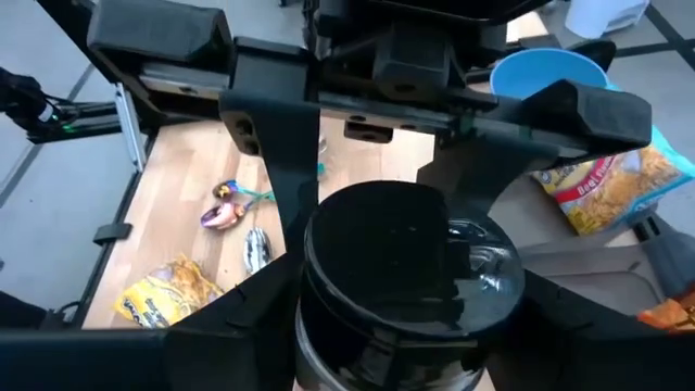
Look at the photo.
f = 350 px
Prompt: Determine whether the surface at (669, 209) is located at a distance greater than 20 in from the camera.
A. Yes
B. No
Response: A

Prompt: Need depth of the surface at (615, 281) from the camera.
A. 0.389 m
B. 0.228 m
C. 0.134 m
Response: A

